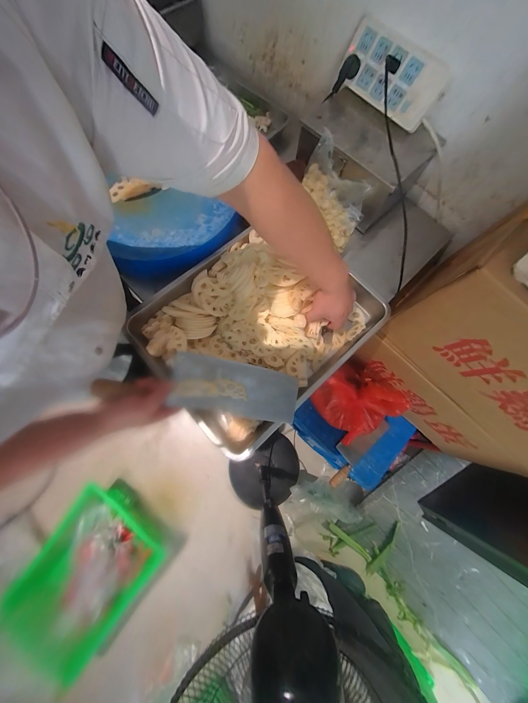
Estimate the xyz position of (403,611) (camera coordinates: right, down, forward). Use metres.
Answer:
(0.598, 1.127, 1.029)

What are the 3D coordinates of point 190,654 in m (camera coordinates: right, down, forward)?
(-0.292, 1.182, 0.921)

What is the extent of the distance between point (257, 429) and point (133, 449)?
1.554 m

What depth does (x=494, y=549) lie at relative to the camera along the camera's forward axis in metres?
0.652

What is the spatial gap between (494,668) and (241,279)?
1.787 metres

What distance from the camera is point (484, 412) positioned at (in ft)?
1.939

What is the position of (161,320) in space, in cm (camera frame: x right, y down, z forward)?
(-23.1, -7.0, 51.4)

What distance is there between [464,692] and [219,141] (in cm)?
191.9

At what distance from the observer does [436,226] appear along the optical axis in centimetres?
66.2

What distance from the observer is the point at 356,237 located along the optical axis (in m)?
0.630

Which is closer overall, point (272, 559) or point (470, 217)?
point (272, 559)

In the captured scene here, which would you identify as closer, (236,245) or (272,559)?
(272,559)

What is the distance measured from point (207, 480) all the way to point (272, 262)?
1419mm

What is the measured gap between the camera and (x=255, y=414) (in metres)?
0.425

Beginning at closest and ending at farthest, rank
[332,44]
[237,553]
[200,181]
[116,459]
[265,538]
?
[200,181] < [265,538] < [332,44] < [237,553] < [116,459]

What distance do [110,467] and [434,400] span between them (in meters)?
1.804

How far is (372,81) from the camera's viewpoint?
0.519 metres

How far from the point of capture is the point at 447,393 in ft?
2.127

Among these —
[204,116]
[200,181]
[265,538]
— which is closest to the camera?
[204,116]

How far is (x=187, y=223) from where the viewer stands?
20.89 inches

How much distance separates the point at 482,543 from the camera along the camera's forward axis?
68.2 centimetres

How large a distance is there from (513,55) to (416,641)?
6.033ft

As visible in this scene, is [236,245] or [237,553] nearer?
[236,245]
